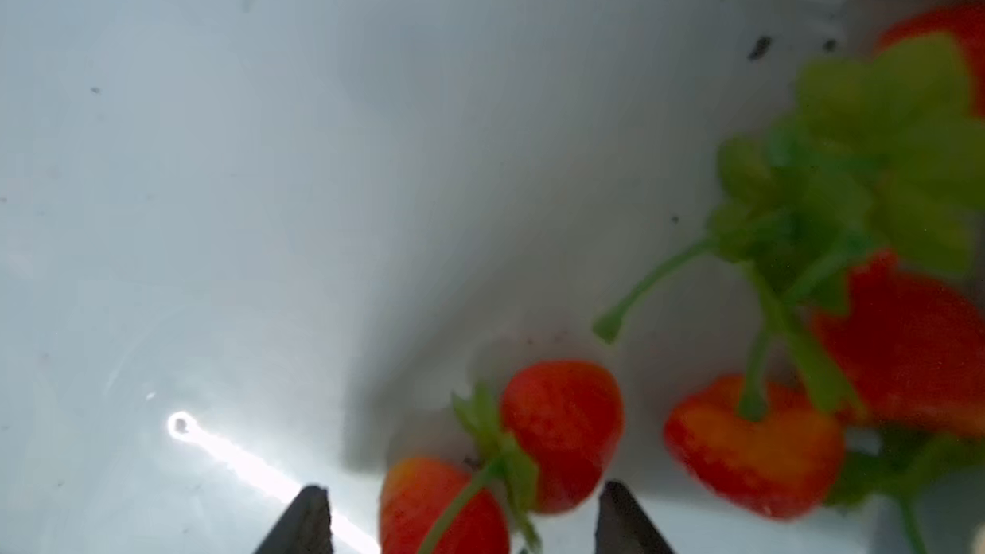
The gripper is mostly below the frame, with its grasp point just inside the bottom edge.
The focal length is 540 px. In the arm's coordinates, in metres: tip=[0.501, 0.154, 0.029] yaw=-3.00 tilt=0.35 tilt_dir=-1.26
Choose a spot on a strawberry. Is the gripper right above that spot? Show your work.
Strawberry: pixel (771, 463)
Going straight down, the gripper lands at: (445, 523)
Error right in the image ≈ 0.054 m
Error up in the image ≈ 0.013 m
Image right, in the arm's axes = (cos(yaw), sin(yaw)) = (cos(-3.00), sin(-3.00)) = (-0.990, -0.141)
Image up, in the arm's axes = (-sin(yaw), cos(yaw)) = (0.141, -0.990)
Move = error right * image right + error up * image up = 0.054 * (-0.990, -0.141) + 0.013 * (0.141, -0.990) = (-0.052, -0.020) m
Target = tip + move = (0.501, 0.154) + (-0.052, -0.020) = (0.449, 0.134) m
Distance to move = sqrt((-0.052)^2 + (-0.020)^2) = 0.056 m
Lined up (within 0.02 m)? 0.056 >= 0.02, so no
